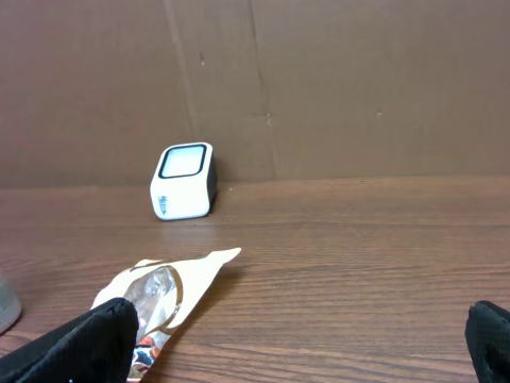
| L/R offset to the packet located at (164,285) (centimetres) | 14 left |
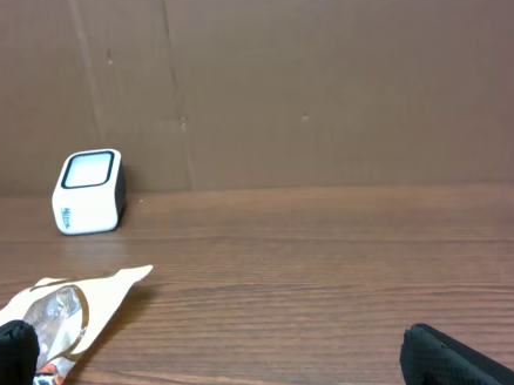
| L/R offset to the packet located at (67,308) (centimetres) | 14 left |
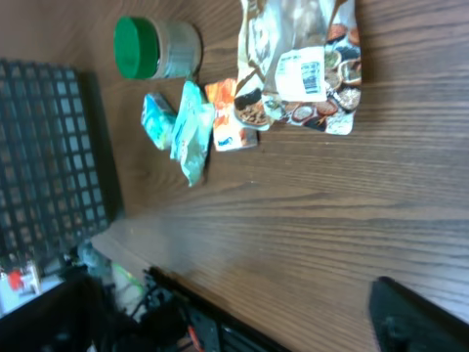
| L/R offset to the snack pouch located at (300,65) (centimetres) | 5 right |
